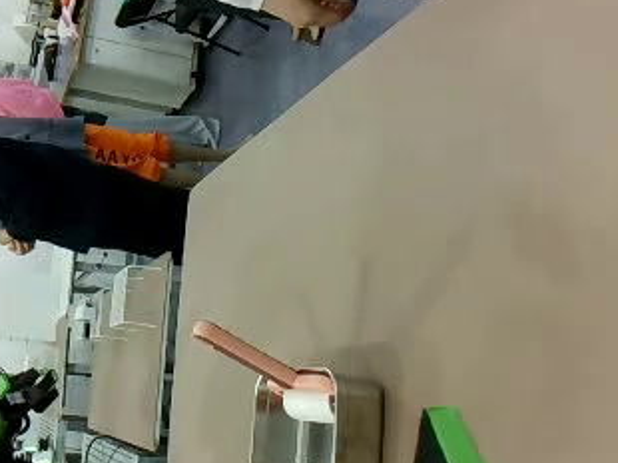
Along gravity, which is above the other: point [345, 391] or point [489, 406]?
It's point [345, 391].
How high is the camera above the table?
The camera is at 14.6 inches.
